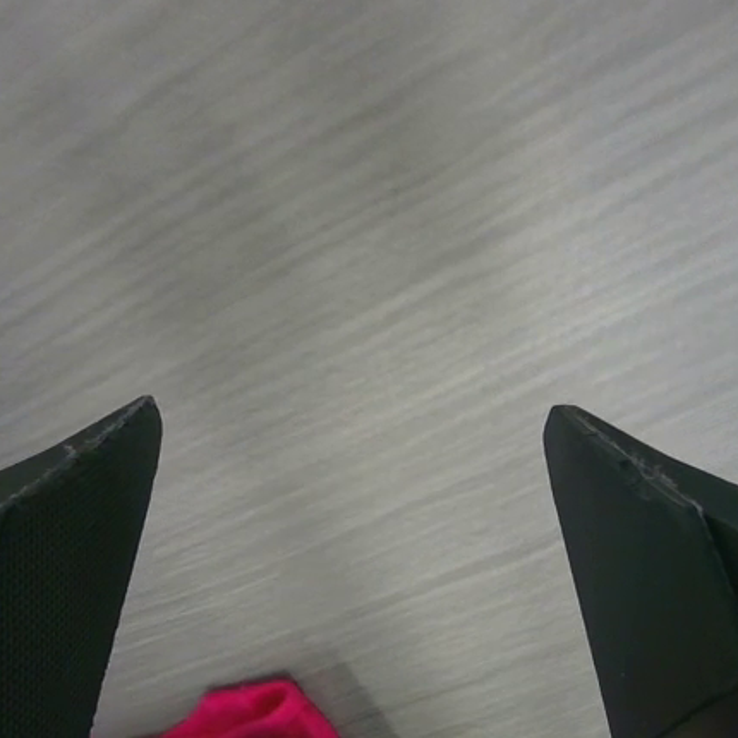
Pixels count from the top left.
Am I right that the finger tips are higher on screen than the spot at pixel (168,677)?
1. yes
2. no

1.

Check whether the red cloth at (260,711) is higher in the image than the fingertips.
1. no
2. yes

1.

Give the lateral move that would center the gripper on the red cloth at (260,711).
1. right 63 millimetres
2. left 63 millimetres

2.

